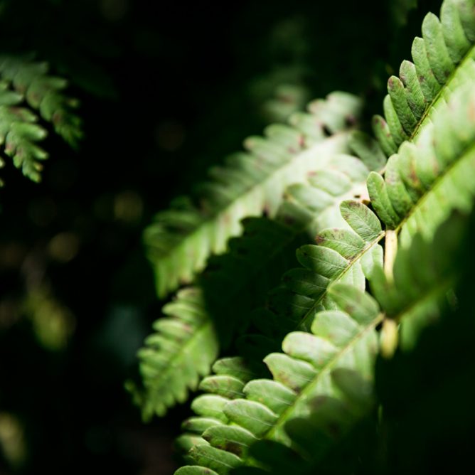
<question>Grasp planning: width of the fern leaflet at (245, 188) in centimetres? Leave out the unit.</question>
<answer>1.8</answer>
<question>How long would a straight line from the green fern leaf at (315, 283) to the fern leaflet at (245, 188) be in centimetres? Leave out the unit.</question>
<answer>5.4</answer>
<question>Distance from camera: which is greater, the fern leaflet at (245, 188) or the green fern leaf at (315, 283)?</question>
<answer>fern leaflet</answer>
